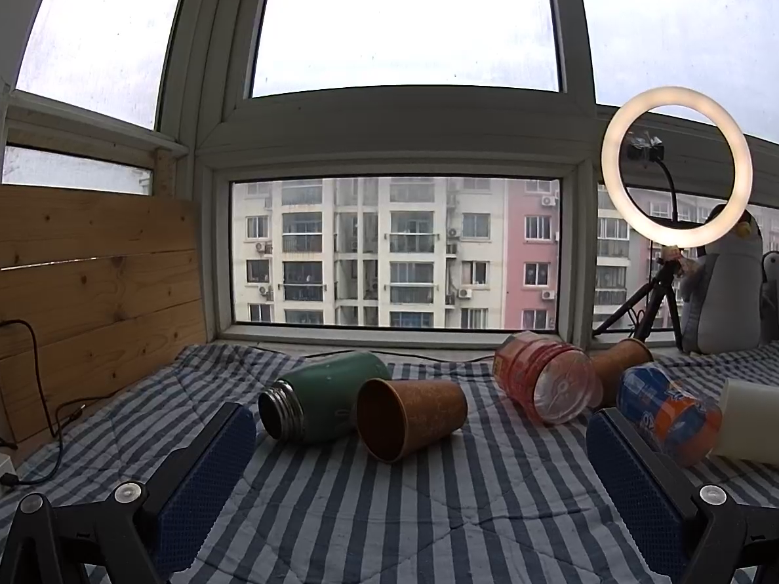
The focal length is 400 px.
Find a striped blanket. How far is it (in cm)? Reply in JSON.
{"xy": [476, 563], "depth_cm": 19.7}
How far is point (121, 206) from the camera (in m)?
0.449
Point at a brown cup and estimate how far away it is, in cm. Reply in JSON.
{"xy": [439, 412], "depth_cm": 33.2}
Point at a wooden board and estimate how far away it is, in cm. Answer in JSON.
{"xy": [170, 276], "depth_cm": 57.4}
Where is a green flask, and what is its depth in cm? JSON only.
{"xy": [308, 406], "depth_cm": 32.7}
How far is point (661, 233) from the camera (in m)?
0.557
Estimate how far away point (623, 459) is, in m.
0.084
